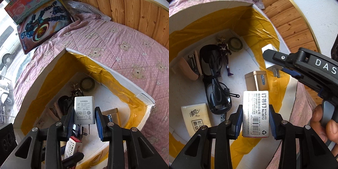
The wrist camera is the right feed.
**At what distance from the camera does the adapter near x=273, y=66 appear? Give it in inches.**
Looks like 4.4 in.

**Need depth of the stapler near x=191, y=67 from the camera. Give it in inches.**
Depth: 4.6 in.

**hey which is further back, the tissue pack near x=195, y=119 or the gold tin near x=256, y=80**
The gold tin is the farther one.

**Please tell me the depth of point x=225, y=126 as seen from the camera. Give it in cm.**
The depth is 6.9 cm.

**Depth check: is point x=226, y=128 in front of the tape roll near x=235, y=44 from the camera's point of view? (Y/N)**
Y

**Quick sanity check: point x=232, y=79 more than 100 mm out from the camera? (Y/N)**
Y

